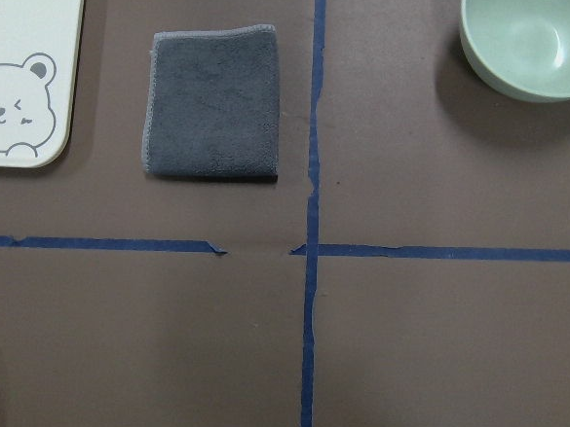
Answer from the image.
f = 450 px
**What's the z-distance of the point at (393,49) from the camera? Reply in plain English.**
The camera sees the point at (393,49) at a depth of 39.3cm.

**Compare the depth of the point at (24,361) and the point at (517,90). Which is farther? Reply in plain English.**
Given the point at (24,361) and the point at (517,90), the farther one from the lens is the point at (24,361).

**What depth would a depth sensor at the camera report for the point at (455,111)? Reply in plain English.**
In camera coordinates, the point at (455,111) has a depth of 38.2cm.

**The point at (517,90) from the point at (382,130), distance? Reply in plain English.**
Measured in 3D, the distance from the point at (517,90) to the point at (382,130) is 10.6cm.

